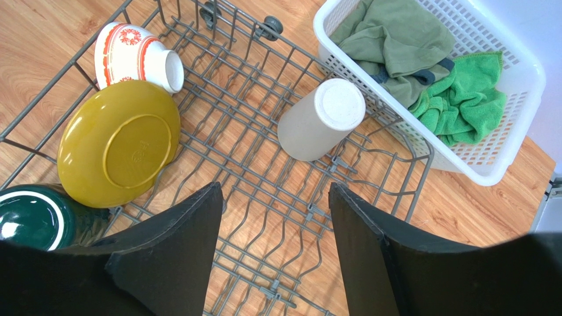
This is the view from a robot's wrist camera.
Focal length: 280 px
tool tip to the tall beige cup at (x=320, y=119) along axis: 140 mm
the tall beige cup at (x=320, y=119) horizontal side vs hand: right
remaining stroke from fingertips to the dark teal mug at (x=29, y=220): 37 mm
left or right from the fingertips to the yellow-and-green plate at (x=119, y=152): left
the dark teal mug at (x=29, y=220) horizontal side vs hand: left
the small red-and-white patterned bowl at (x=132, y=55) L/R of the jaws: left
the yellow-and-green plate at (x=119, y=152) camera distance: 287 mm
